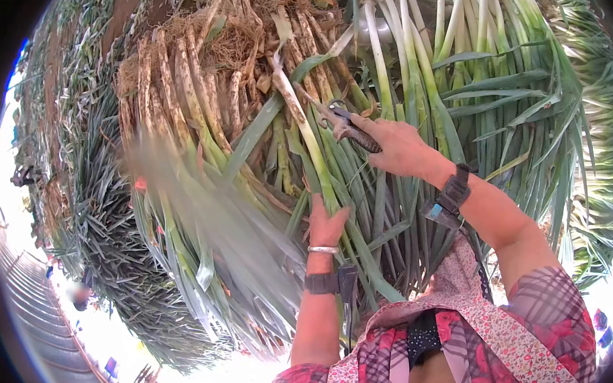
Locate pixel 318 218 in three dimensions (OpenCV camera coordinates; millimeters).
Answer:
(21, 48, 391)

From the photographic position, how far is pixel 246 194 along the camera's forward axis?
16.85 inches

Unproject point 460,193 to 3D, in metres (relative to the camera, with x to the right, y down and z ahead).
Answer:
(0.209, 0.003, 0.245)

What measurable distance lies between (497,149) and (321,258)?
0.459m

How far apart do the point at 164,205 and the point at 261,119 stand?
27.3cm

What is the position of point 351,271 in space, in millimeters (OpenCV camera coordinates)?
(76, 138, 355)

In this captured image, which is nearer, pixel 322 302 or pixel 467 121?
pixel 322 302

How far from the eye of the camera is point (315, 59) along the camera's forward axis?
1.307 feet

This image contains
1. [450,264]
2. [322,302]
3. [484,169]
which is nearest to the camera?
[322,302]

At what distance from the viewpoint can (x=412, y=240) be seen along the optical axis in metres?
0.507

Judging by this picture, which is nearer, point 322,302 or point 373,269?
point 322,302

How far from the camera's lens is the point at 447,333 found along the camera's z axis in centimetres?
17.8

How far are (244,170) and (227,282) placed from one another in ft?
0.835

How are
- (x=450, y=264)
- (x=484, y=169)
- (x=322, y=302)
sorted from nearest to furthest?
(x=322, y=302) < (x=484, y=169) < (x=450, y=264)

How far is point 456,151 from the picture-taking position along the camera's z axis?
39.6cm

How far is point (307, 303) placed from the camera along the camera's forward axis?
0.339 meters

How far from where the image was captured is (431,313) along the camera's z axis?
0.802ft

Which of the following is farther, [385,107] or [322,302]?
[385,107]

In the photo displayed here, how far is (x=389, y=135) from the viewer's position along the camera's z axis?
295mm

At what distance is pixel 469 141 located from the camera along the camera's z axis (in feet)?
1.374

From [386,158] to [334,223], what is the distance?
0.485 feet

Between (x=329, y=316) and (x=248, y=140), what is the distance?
361 mm

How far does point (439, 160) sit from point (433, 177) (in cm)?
2.7
